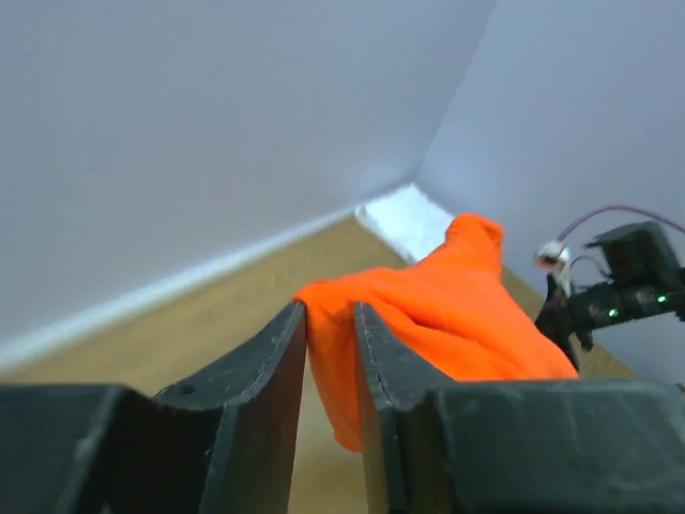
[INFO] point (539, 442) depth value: 1.2 inches.
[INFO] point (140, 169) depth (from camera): 20.2 inches.
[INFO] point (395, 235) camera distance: 35.7 inches.
